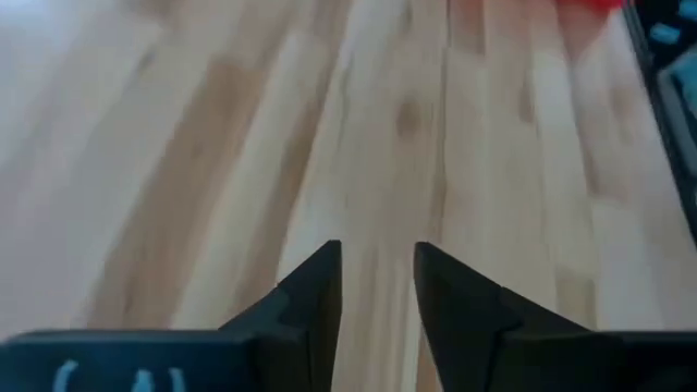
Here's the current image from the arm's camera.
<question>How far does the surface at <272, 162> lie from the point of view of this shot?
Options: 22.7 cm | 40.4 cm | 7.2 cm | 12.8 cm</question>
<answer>22.7 cm</answer>
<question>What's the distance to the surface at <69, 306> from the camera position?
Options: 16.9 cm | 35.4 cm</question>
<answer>16.9 cm</answer>
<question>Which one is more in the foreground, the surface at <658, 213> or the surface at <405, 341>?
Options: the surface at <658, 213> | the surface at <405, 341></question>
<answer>the surface at <405, 341></answer>
